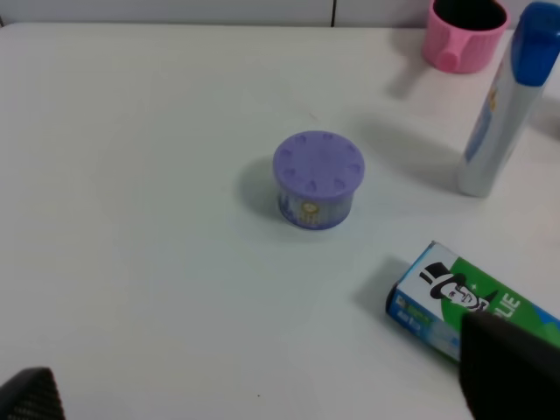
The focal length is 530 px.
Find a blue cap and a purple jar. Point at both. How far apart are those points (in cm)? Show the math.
Blue cap: at (535, 44), depth ~ 36.7 cm
Purple jar: at (318, 165), depth ~ 44.8 cm
Difference in the image plane ~ 16.2 cm
Depth difference = 44.8 - 36.7 = 8.1 cm
Total distance = sqrt(difference in the image plane**2 + depth difference**2) = sqrt(16.2**2 + 8.1**2) = 18.1 cm
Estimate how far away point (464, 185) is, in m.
0.494
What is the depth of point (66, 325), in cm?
41.9
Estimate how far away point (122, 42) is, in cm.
68.4
